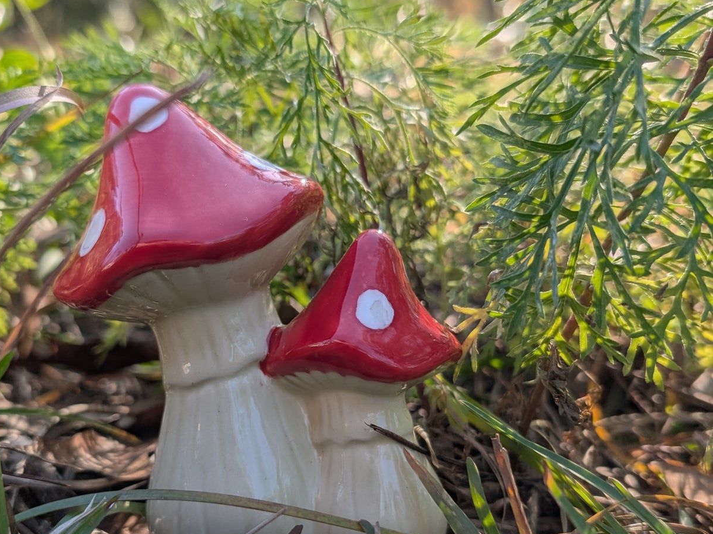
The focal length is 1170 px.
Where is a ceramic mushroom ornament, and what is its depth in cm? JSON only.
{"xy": [238, 352], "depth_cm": 22.9}
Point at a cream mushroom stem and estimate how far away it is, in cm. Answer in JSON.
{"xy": [223, 411], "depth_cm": 22.7}
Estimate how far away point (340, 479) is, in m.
0.22
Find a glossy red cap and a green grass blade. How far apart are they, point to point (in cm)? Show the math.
Glossy red cap: at (176, 201), depth: about 21.6 cm
Green grass blade: at (217, 499), depth: about 21.2 cm
Difference in the image plane: about 5.5 cm
Depth difference = 21.6 - 21.2 = 0.4 cm
Distance = sqrt(difference in the image plane^2 + depth difference^2) = sqrt(5.5^2 + 0.4^2) = 5.5 cm
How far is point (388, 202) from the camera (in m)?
0.27
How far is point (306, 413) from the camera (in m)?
0.23
